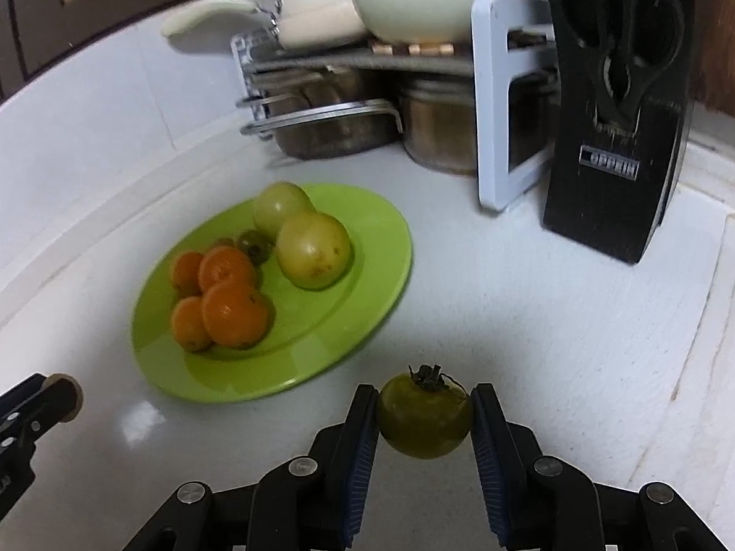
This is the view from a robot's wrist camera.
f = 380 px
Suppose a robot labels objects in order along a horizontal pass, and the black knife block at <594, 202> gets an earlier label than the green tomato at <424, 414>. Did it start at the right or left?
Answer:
right
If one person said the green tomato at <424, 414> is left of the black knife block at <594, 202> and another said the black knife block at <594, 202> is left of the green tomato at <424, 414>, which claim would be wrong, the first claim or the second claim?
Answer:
the second claim
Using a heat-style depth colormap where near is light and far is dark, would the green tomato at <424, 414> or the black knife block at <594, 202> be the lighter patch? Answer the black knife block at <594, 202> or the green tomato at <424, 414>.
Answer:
the green tomato
